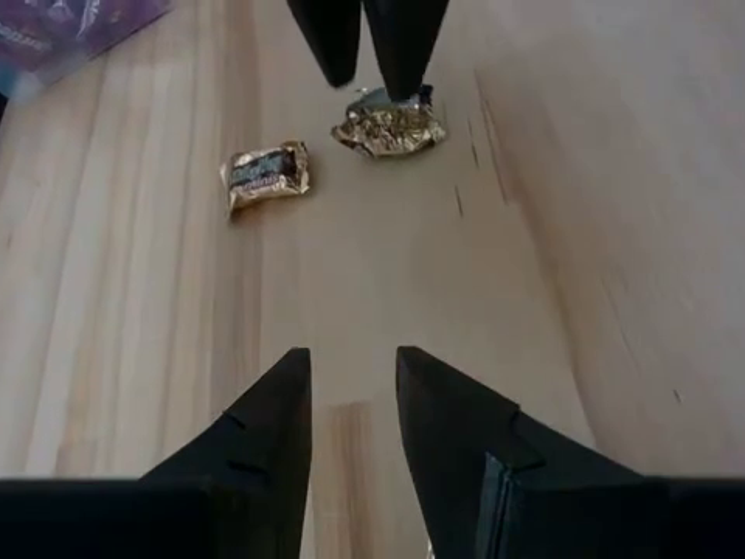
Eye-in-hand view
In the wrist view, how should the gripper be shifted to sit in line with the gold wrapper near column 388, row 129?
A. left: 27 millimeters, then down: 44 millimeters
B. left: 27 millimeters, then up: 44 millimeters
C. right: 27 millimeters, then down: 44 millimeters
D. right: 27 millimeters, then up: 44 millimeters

D

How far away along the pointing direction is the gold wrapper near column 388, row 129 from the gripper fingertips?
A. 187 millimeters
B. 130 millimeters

B

